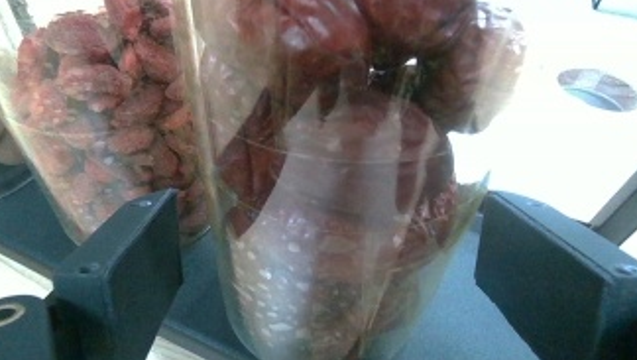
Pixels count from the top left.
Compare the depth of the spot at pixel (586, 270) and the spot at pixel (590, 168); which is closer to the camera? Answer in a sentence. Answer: Checking the spot at pixel (586, 270) against the spot at pixel (590, 168), the one with less depth is the spot at pixel (586, 270).
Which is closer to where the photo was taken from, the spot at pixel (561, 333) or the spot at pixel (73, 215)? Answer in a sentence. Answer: Out of the spot at pixel (561, 333) and the spot at pixel (73, 215), closest to the camera is the spot at pixel (561, 333).
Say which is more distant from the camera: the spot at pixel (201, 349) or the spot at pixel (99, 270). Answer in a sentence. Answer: Of the spot at pixel (201, 349) and the spot at pixel (99, 270), the one with the larger depth is the spot at pixel (201, 349).
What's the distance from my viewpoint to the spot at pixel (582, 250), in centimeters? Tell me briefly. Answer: The depth of the spot at pixel (582, 250) is 7.3 centimeters.
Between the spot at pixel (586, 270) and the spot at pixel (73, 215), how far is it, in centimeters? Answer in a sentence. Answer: The spot at pixel (586, 270) lies at a distance from the spot at pixel (73, 215) of about 12.7 centimeters.
